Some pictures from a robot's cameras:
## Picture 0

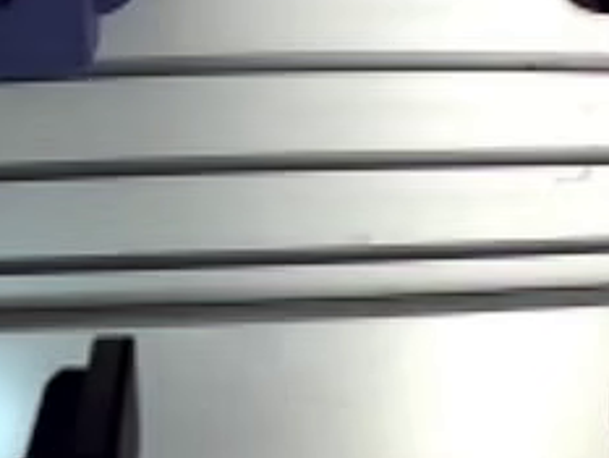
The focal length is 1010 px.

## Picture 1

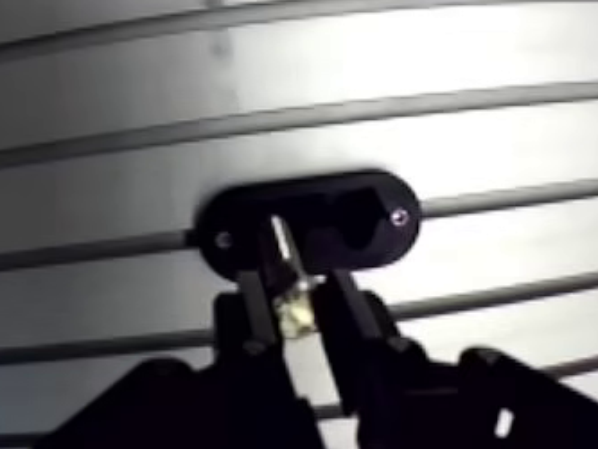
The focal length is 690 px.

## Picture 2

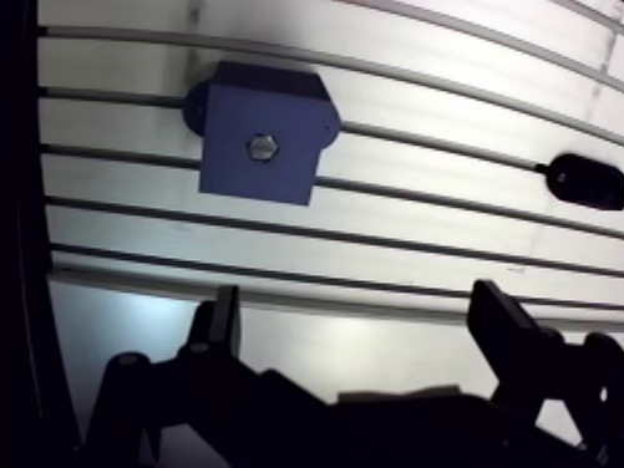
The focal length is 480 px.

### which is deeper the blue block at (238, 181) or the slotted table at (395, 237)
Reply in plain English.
Measured from the camera, the farther of the blue block at (238, 181) and the slotted table at (395, 237) is the slotted table.

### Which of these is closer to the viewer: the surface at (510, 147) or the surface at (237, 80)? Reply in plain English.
Measured from the camera, the closer of the surface at (510, 147) and the surface at (237, 80) is the surface at (237, 80).

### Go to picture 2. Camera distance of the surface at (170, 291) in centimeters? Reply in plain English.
The surface at (170, 291) is at a depth of 43.0 cm.

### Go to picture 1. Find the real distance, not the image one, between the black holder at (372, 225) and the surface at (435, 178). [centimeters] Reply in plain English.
Measured in 3D, the distance from the black holder at (372, 225) to the surface at (435, 178) is 4.0 cm.

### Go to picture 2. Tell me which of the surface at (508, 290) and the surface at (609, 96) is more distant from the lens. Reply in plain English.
Between the surface at (508, 290) and the surface at (609, 96), the more distant from the lens is the surface at (508, 290).

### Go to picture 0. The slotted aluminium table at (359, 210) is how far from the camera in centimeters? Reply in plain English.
The z-distance from the camera to the slotted aluminium table at (359, 210) is 51.3 cm.

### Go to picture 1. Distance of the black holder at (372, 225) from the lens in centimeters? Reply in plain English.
Relative to the camera, the black holder at (372, 225) sits at a depth of 31.7 cm.

